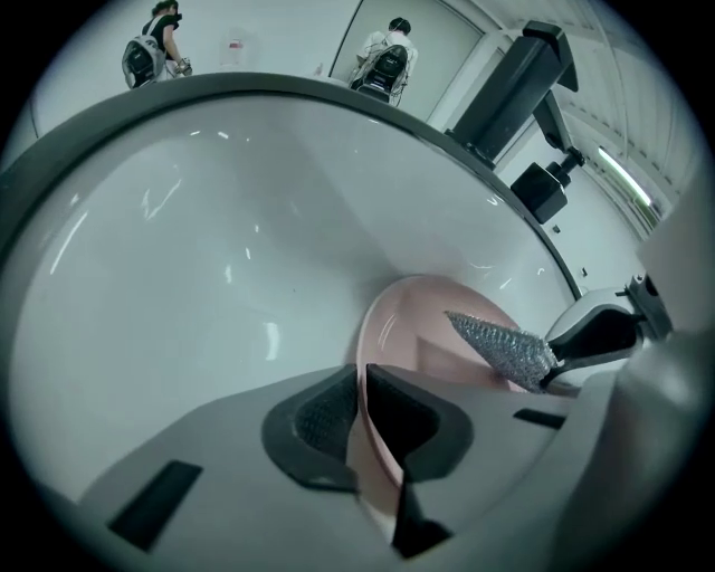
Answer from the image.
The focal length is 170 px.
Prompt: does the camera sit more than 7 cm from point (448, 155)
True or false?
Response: True

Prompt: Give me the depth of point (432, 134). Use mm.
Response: 90 mm

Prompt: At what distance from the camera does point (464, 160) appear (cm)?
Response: 10.5 cm

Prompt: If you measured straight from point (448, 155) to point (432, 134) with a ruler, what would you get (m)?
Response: 0.023 m

